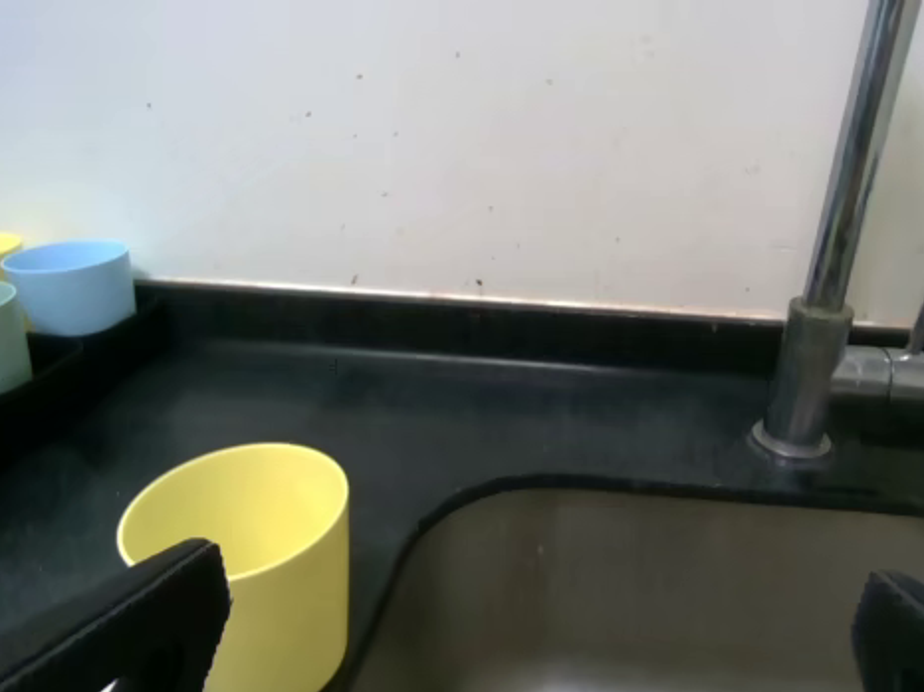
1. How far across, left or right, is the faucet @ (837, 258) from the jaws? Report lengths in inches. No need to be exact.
6 in right
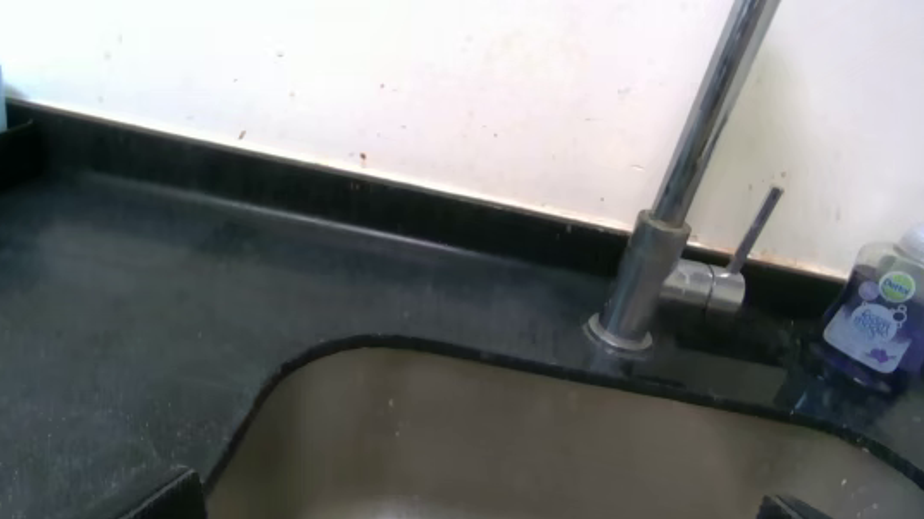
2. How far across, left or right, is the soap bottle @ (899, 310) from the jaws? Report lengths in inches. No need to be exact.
12 in right
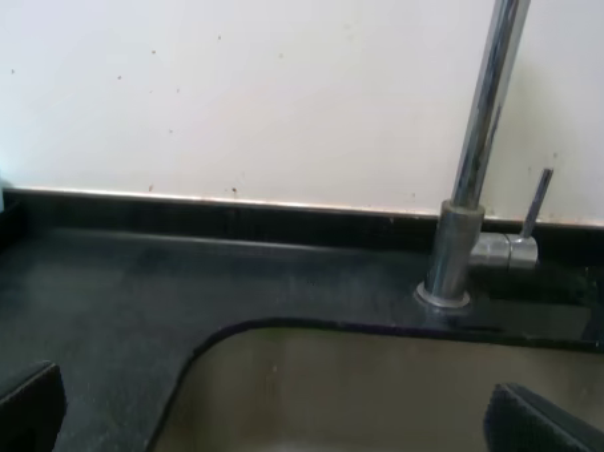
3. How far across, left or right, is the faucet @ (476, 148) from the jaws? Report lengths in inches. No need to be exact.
6 in right
